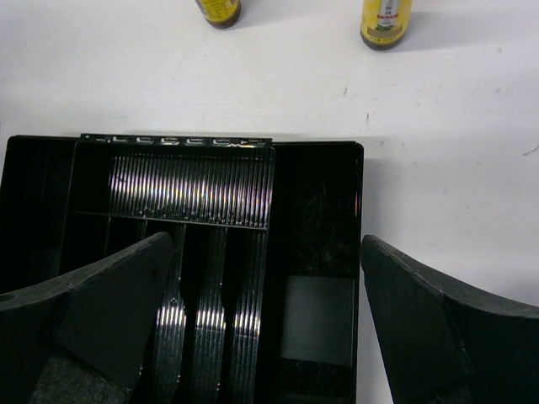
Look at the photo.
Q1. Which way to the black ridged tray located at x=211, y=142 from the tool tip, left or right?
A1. left

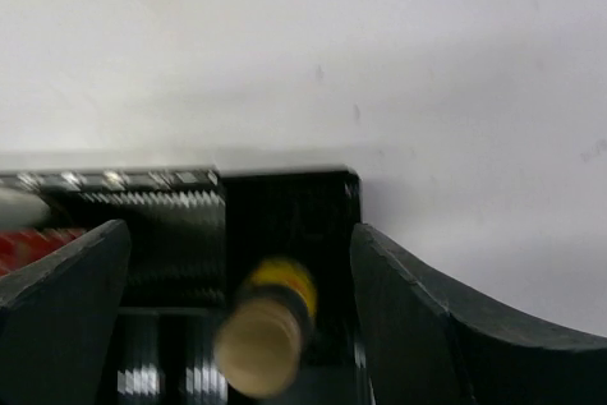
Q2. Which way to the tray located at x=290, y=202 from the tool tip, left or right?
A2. right

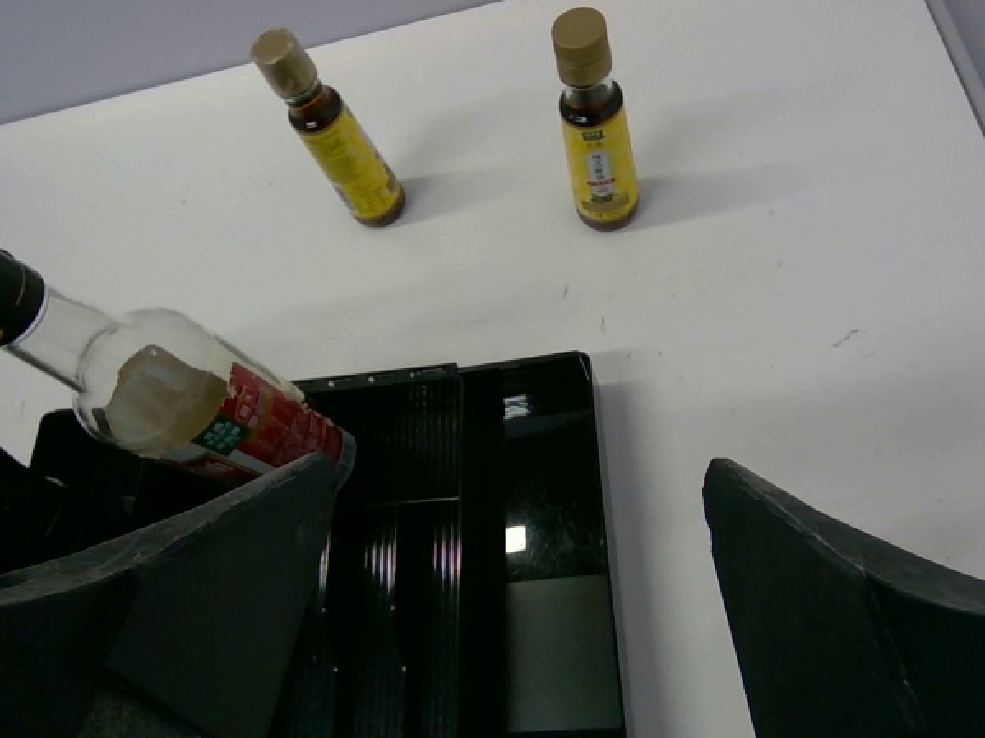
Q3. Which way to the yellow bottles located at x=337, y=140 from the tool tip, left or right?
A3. left

